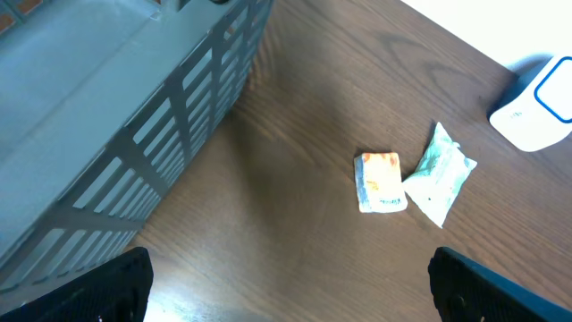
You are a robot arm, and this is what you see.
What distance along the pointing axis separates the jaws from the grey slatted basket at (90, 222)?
5.6 centimetres

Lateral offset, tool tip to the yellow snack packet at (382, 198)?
right by 11.7 centimetres

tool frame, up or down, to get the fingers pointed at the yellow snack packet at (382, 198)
down

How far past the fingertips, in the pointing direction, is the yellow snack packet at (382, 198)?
23.4 centimetres

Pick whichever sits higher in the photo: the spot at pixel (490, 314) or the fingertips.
the fingertips

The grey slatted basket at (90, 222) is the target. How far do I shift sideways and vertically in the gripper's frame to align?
left by 10.7 centimetres, down by 2.7 centimetres

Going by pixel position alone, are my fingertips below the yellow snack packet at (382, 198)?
yes

